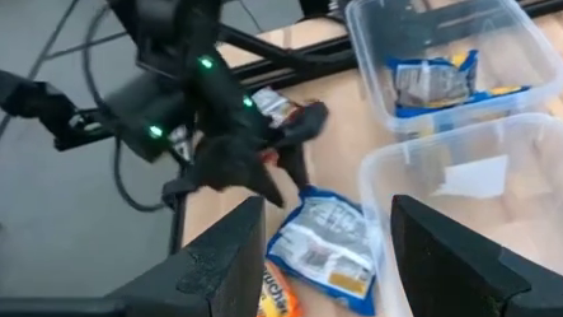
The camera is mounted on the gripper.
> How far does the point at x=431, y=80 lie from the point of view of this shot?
It's 49 centimeters away.
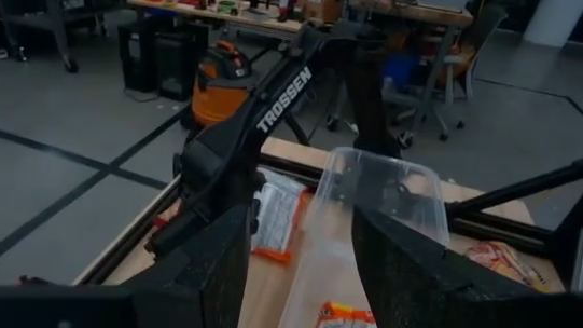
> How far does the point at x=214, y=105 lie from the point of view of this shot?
It's 239 centimeters away.
